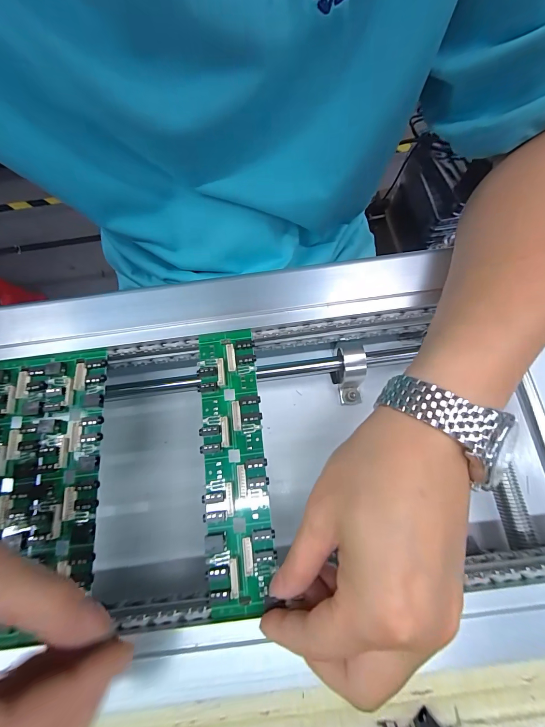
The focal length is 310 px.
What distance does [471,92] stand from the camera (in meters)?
0.209

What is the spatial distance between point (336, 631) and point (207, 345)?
18.5cm

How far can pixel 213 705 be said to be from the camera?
16.5 cm

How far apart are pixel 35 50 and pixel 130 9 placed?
64 mm

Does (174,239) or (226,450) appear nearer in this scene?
(226,450)

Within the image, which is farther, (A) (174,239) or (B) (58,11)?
(A) (174,239)

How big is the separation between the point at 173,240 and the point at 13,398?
0.699 ft

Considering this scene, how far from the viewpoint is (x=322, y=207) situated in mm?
320

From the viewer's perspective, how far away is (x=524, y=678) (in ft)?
0.535

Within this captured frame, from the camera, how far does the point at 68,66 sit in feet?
0.607

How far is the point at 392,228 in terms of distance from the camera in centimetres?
64.7

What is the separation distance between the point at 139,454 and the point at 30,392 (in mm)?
117

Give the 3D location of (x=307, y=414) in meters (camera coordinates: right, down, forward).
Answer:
(0.037, 0.054, 0.326)

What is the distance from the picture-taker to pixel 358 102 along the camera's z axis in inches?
8.72

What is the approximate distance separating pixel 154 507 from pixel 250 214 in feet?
1.034

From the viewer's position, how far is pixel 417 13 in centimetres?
18.0

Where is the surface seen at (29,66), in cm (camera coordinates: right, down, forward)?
(-14.7, -17.9, 18.5)

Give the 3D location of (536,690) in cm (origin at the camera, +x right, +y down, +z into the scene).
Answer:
(13.9, 17.2, 16.2)

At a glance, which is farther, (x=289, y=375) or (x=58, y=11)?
(x=289, y=375)

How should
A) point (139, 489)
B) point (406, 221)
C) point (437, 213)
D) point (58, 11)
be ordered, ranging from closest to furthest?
point (58, 11) → point (139, 489) → point (437, 213) → point (406, 221)

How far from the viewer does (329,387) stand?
0.332 metres

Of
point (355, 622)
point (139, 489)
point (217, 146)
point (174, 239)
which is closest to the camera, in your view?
point (355, 622)

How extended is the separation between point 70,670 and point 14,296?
1.147 metres
